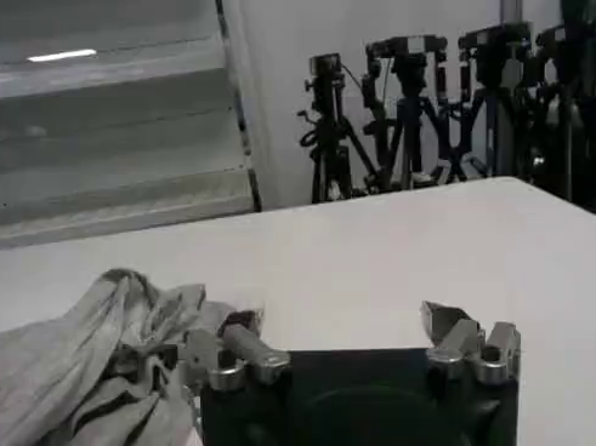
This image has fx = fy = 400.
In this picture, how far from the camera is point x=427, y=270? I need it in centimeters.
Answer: 43.2 centimeters
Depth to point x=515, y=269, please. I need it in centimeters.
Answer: 40.1 centimeters
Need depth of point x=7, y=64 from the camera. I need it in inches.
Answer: 53.0 inches
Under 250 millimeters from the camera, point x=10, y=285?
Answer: No
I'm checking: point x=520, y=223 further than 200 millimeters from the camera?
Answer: Yes
